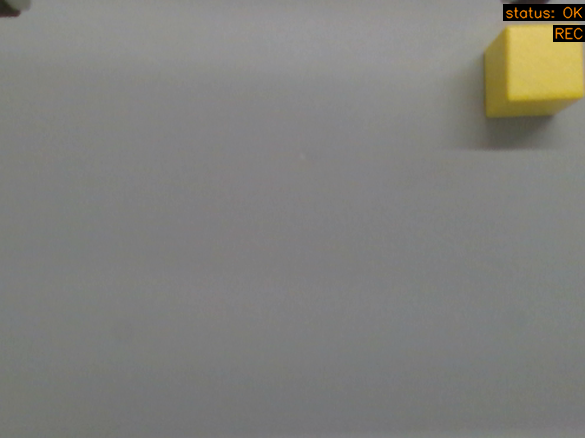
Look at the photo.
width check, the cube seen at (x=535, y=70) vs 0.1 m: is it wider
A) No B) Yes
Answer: A
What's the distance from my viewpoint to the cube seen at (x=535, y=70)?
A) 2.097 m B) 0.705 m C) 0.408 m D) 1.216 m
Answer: C
